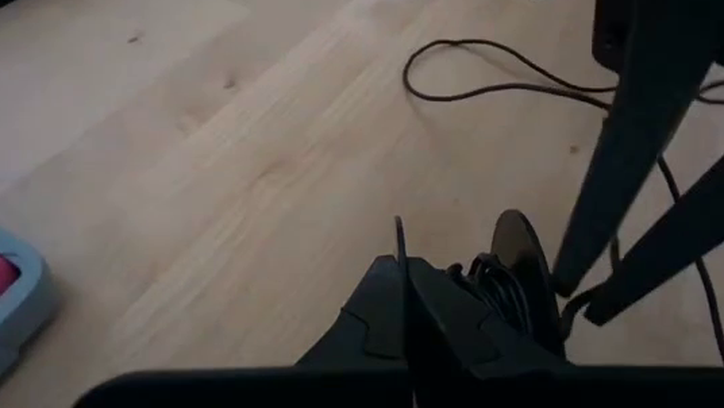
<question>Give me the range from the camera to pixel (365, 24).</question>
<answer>26.1 centimetres.</answer>
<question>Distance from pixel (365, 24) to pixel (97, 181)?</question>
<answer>16.8 centimetres.</answer>
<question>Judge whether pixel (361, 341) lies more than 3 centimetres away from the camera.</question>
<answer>Yes.</answer>
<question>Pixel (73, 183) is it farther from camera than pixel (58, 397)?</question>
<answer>Yes.</answer>
